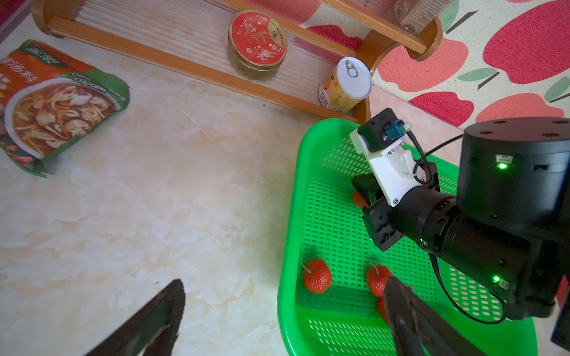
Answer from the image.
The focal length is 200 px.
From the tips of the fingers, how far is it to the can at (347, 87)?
32.7 cm
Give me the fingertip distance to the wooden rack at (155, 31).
40.2 cm
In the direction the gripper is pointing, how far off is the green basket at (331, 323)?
8.8 cm
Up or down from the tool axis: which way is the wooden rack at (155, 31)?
up
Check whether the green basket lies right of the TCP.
yes
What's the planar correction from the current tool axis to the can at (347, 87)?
right: 11.1 cm / up: 6.0 cm
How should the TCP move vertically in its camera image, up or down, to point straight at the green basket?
down
